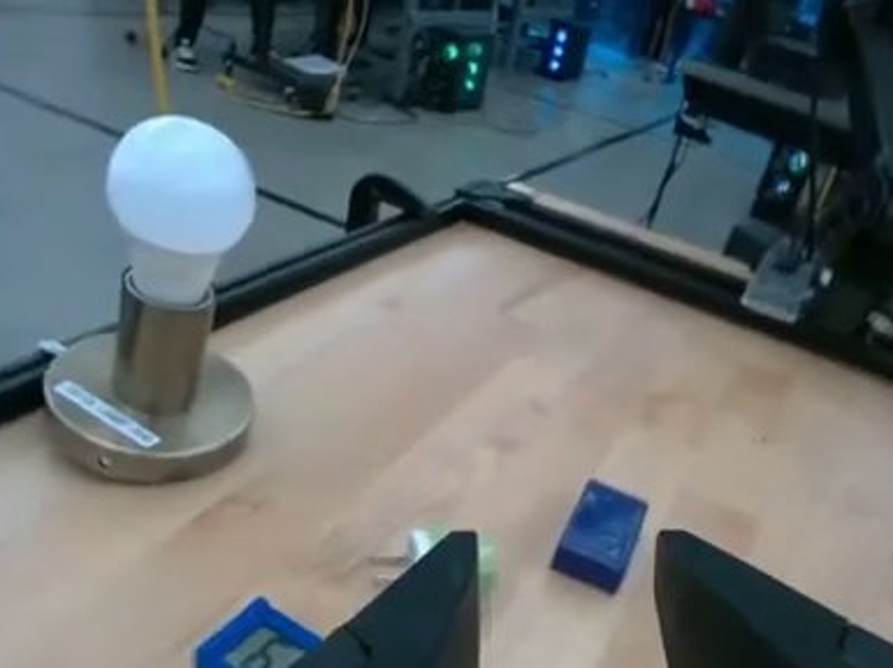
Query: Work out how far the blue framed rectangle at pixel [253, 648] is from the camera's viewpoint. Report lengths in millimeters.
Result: About 280 millimeters
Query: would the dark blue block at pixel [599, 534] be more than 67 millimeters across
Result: No
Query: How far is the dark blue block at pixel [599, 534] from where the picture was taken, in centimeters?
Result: About 36.9 centimeters
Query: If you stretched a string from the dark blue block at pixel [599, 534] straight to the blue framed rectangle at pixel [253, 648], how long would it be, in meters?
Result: About 0.170 meters
